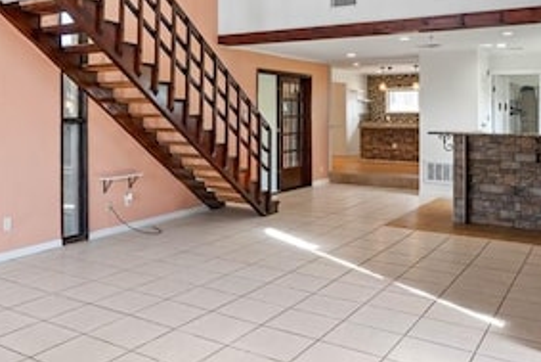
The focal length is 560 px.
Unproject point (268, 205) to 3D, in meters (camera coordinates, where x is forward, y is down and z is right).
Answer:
(7.50, 0.30, -0.06)

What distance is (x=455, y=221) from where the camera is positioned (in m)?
7.19

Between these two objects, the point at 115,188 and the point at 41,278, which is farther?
the point at 115,188

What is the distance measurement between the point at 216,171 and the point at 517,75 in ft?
20.2

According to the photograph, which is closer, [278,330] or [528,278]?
[278,330]

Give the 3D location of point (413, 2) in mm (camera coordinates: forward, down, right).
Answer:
(6536, -2098, 1652)

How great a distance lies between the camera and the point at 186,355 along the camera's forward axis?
3.32 meters

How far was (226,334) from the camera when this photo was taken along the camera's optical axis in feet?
11.9

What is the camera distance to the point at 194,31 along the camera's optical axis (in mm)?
5718

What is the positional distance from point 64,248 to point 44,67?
184 cm

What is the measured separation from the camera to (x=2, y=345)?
333 centimetres

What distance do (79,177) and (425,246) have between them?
12.2 feet

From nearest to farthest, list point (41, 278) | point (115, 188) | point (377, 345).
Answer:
point (377, 345) → point (41, 278) → point (115, 188)

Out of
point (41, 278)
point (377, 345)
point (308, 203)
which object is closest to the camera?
point (377, 345)

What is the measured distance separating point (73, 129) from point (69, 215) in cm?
93

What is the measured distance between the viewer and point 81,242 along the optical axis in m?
5.85

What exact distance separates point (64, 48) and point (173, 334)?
3.06 m

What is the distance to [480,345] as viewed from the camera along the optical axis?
364 centimetres

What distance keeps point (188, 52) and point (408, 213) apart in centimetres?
385

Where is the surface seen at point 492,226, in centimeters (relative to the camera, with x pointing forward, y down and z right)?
(699, 49, 255)

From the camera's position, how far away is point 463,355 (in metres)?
3.49

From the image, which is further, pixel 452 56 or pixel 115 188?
pixel 452 56

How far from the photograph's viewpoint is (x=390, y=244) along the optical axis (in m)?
6.08
